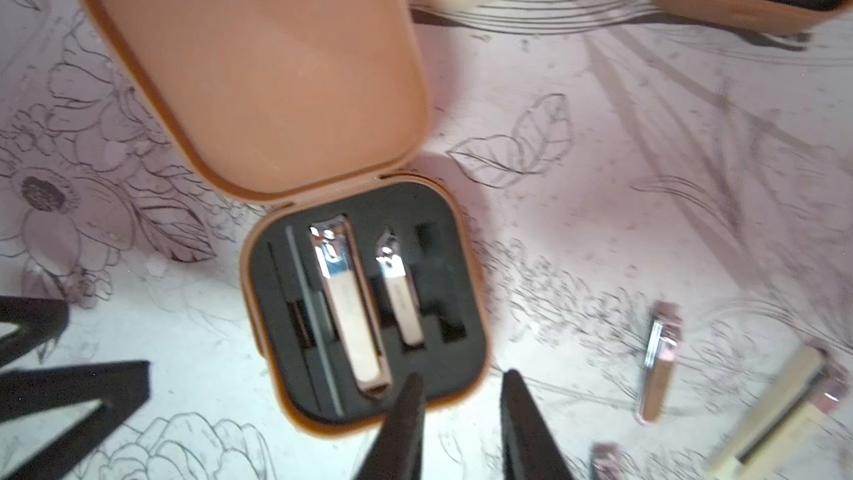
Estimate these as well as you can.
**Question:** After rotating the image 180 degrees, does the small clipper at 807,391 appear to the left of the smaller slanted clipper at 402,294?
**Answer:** yes

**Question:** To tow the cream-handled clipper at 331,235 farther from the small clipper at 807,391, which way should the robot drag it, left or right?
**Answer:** left

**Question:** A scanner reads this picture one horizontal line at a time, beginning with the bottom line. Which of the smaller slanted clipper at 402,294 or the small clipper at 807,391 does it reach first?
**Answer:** the small clipper

